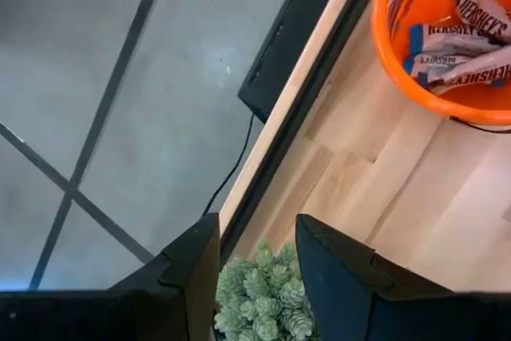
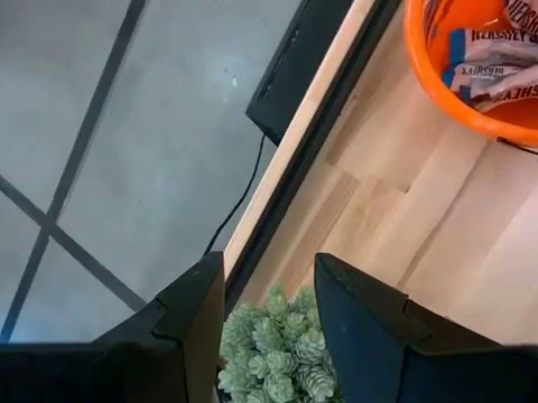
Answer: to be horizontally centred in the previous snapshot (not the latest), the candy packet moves left.
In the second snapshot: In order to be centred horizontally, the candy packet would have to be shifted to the left.
